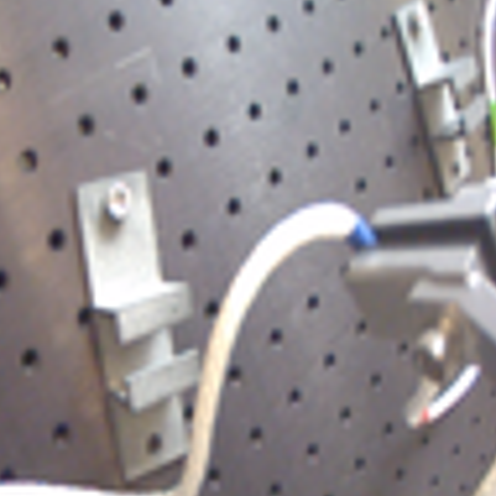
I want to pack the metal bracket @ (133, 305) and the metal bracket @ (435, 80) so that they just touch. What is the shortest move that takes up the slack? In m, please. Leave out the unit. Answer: 0.16
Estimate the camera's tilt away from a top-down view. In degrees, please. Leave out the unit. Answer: 33
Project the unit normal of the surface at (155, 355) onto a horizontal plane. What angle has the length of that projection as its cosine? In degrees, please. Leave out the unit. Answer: 85
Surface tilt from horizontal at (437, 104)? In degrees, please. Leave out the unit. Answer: 4
